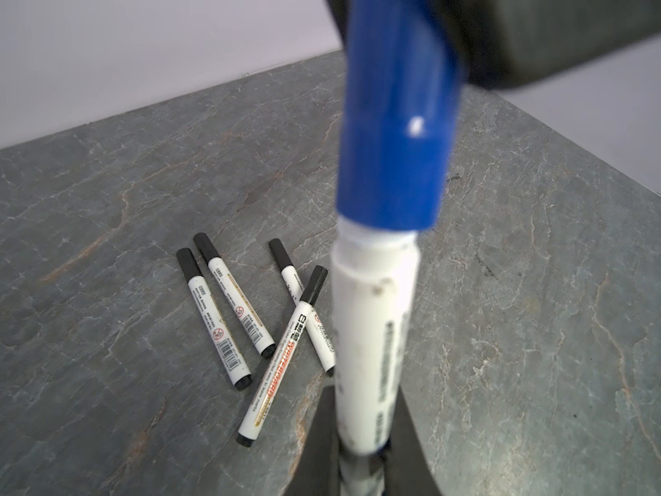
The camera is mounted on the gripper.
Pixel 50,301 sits 26.2 centimeters from the camera.
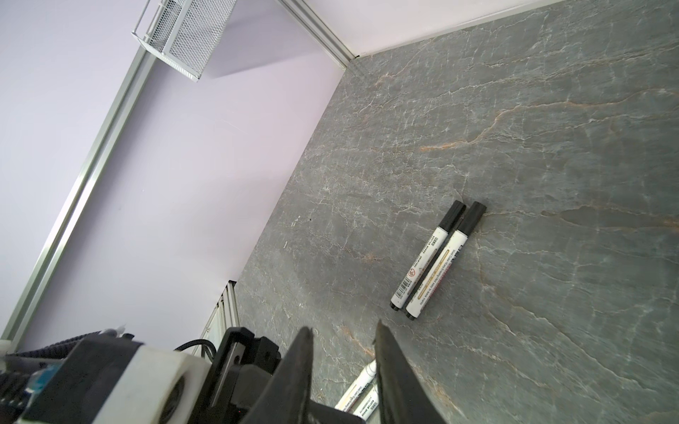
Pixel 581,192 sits 19.8 centimeters from the camera.
